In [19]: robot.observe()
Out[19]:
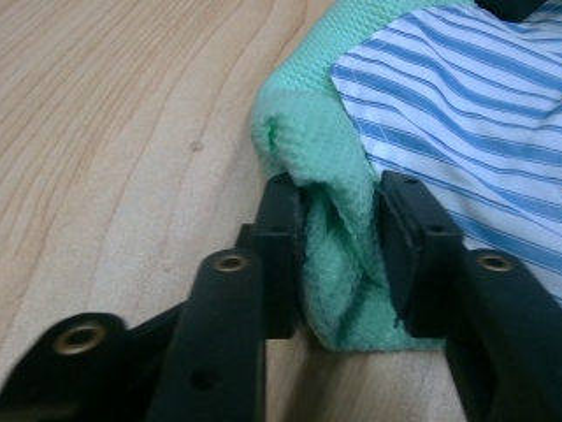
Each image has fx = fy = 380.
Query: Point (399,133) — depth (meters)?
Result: 0.112 metres.
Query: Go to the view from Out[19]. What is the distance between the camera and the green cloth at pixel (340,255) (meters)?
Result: 0.093 metres.
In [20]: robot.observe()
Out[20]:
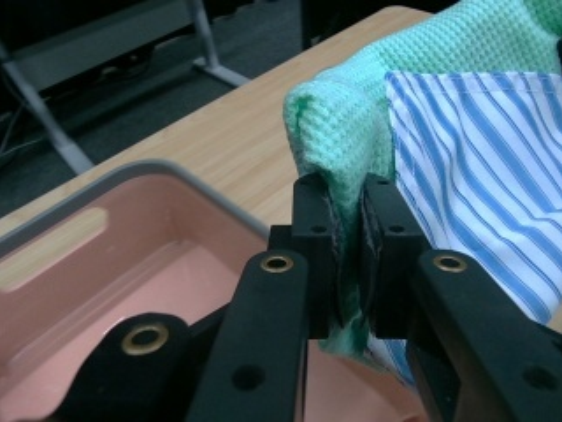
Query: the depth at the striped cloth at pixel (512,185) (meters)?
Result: 0.124 metres.
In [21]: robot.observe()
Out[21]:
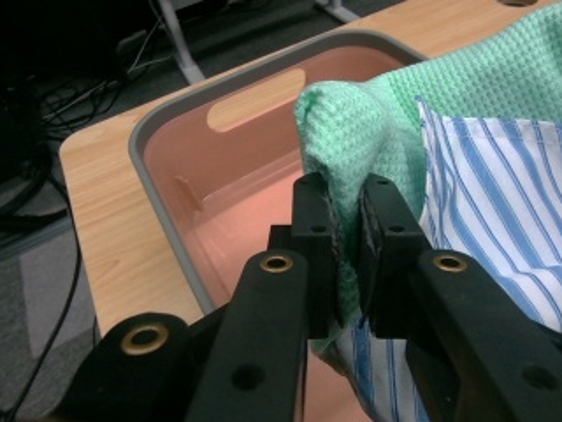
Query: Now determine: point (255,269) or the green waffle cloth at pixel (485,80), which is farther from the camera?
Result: The green waffle cloth at pixel (485,80).
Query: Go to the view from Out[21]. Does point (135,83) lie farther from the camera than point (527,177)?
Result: Yes.
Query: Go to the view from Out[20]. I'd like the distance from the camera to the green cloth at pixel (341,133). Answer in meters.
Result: 0.098 metres.
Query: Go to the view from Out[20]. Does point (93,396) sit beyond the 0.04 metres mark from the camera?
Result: Yes.
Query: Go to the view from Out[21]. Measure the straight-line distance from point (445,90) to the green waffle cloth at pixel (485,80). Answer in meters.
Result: 0.015 metres.
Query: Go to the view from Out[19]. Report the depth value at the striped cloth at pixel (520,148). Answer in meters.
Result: 0.114 metres.
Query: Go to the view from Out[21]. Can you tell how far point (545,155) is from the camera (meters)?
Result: 0.120 metres.
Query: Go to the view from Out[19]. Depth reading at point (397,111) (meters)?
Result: 0.116 metres.
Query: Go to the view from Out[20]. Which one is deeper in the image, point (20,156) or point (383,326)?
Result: Point (20,156).
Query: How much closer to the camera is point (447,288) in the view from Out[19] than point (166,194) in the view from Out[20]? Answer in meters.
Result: 0.238 metres.
